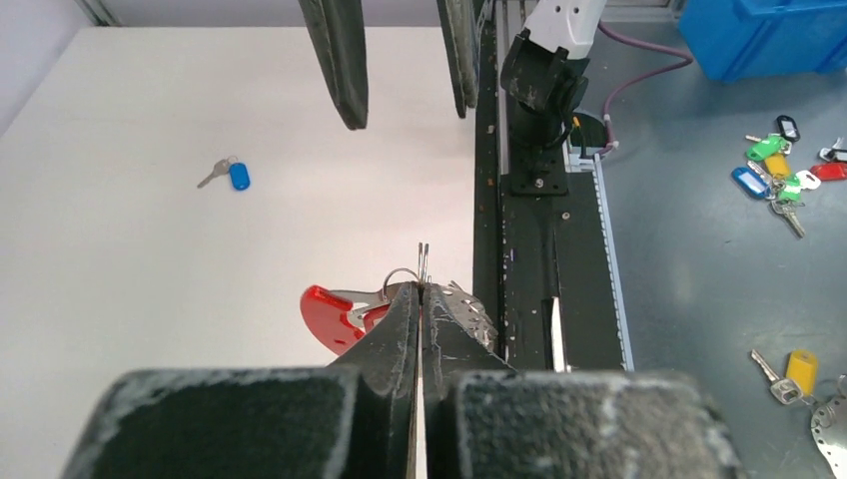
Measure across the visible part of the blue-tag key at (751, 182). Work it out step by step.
Real size: about 4.8 cm
Edge pixels: (737, 168), (766, 197)
Apparent size = sqrt((766 - 737)^2 + (197 - 168)^2) = 41 px
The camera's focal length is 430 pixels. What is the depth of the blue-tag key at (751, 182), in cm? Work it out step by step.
Distance from the camera = focal length * real size / apparent size = 430 * 4.8 / 41 = 50.3 cm
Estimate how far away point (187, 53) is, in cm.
71.3
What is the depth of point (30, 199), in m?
0.577
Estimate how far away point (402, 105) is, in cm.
63.2
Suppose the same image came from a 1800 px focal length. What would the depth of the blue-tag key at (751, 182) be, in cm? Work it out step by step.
Distance from the camera = focal length * real size / apparent size = 1800 * 4.8 / 41 = 210.7 cm
